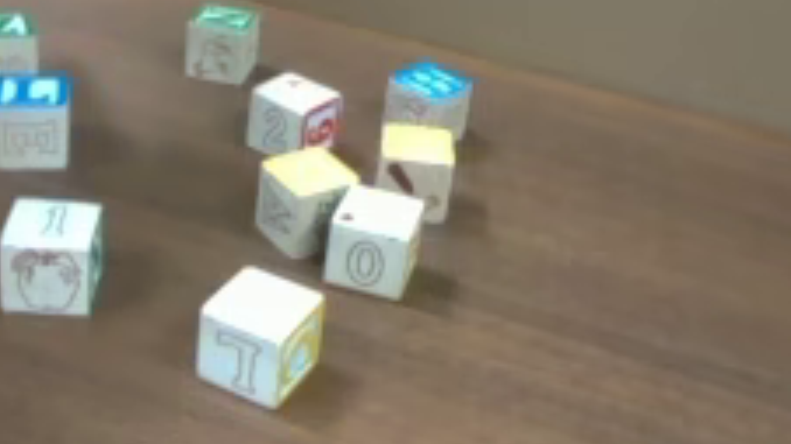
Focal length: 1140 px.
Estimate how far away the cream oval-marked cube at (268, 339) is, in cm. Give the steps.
Physical span ≈ 4.1 cm
Endpoints: (201, 312), (318, 359)
Span in the image = √((318 - 201)² + (359 - 312)²) = 126 px
Distance from the camera = focal length × physical span / span in the image = 1140 × 4.1 / 126 = 37.1 cm
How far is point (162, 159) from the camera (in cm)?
49.6
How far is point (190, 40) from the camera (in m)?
0.569
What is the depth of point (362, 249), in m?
0.423
